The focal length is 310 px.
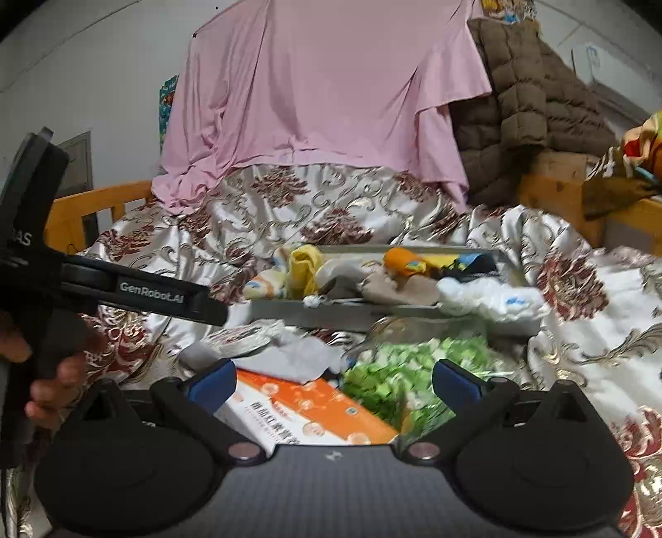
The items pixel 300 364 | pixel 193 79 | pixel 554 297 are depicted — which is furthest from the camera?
pixel 193 79

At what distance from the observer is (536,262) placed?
43.1 centimetres

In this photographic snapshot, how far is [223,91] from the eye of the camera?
102.0 cm

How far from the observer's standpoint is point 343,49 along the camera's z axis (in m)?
0.946

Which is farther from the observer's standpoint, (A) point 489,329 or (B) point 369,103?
(B) point 369,103

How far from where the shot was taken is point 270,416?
0.191m

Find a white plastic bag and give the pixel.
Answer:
[492, 300]

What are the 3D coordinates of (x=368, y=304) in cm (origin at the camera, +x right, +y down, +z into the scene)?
(3.6, 1.8, 33.8)

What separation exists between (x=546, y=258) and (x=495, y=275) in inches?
7.10

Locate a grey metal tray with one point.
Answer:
[352,315]

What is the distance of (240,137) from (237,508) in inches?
48.12

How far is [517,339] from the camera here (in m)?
0.298

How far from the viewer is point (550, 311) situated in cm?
32.0

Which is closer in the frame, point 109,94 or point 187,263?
point 187,263

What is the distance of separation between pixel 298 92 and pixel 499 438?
1.214 m

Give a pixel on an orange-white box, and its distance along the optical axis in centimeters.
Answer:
(306, 414), 19.9 centimeters

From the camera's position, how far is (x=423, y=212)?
72.4 centimetres

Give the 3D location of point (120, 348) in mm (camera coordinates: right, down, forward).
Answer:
(-249, 71, 289)

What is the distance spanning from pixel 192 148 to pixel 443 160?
96.1cm

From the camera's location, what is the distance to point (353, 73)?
0.976 meters
